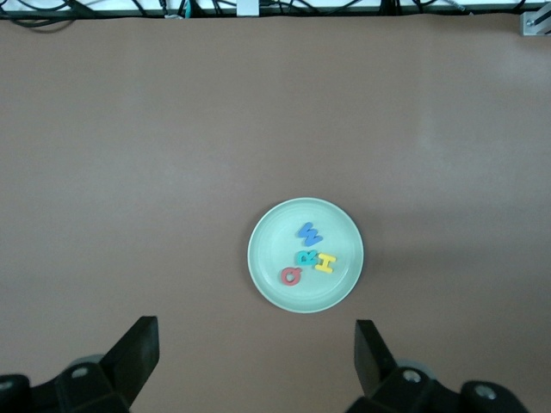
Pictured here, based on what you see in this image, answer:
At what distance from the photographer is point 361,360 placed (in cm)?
13.8

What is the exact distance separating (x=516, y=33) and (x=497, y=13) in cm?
5.1

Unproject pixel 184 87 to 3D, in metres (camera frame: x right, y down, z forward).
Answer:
(-0.164, -0.215, 0.583)

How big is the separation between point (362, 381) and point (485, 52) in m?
0.68

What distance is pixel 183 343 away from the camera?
59.9 centimetres

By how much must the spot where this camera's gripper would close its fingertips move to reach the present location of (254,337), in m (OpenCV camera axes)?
(-0.033, 0.169, 0.438)

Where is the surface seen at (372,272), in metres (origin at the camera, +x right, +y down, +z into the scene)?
(0.170, 0.113, 0.604)

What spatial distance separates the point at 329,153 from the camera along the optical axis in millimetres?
594

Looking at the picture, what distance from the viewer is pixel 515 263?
2.008 ft

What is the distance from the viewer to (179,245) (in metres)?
0.59

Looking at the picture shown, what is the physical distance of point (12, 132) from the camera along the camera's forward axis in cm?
57.6

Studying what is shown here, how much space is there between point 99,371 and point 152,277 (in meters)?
0.52

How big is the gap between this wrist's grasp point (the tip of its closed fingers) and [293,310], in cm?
42.6

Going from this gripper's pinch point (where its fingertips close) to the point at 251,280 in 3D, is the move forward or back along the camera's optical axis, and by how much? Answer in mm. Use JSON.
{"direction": "forward", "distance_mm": 434}

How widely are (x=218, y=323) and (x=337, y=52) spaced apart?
0.53 meters

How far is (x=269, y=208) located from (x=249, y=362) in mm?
283

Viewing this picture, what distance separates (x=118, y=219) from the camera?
23.11 inches

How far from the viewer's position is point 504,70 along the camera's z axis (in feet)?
1.97

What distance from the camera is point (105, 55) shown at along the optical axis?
57.8cm

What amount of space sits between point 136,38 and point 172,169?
0.782 feet

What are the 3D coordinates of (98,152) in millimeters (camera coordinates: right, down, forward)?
(-315, -101, 582)

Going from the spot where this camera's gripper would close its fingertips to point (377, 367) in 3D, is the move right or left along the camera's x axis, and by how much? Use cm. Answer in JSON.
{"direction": "right", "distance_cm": 4.5}
